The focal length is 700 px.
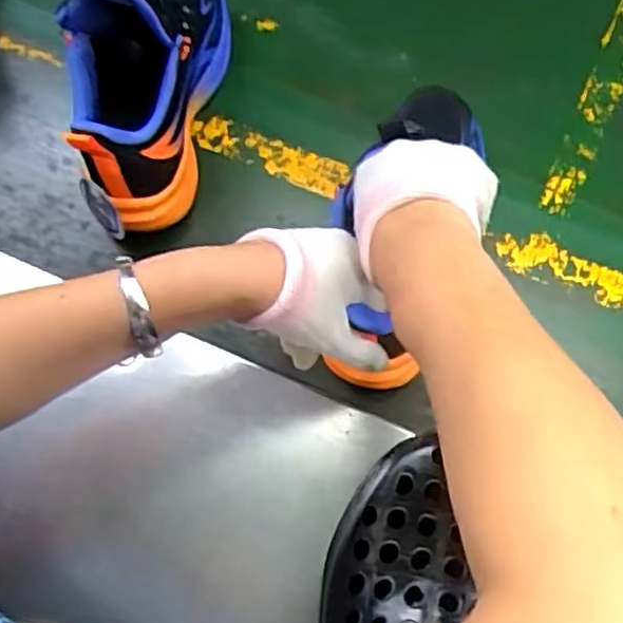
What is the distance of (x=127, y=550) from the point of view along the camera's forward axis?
47.7 centimetres

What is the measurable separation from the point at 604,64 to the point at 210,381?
449 millimetres

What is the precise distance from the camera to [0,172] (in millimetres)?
610

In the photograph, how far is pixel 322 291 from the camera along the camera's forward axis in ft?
1.348

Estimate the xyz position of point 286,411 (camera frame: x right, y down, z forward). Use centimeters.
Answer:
(-1.7, 7.0, 49.4)

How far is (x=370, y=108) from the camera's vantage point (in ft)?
2.000

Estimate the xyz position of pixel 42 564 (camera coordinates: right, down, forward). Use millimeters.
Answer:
(-176, 167, 472)

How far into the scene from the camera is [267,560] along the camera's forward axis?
46.6 centimetres

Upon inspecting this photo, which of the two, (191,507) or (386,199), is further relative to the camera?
(191,507)

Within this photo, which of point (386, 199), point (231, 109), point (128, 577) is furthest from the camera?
point (231, 109)

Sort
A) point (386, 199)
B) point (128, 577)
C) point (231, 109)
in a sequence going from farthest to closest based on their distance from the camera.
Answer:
point (231, 109) > point (128, 577) > point (386, 199)

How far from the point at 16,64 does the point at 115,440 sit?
365mm

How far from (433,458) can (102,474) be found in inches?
10.15

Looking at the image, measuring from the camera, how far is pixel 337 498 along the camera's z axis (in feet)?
1.533

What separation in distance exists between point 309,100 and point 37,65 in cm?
24.1

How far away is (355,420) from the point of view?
48.6 cm

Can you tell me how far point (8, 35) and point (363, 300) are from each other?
0.452 metres

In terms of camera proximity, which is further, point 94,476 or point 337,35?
point 337,35

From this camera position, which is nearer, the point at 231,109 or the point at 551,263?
the point at 551,263

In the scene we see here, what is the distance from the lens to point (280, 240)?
0.419m

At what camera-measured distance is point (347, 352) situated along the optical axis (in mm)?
437

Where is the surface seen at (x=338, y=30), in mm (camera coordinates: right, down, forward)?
(26, -255, 657)

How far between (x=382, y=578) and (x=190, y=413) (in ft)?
0.718
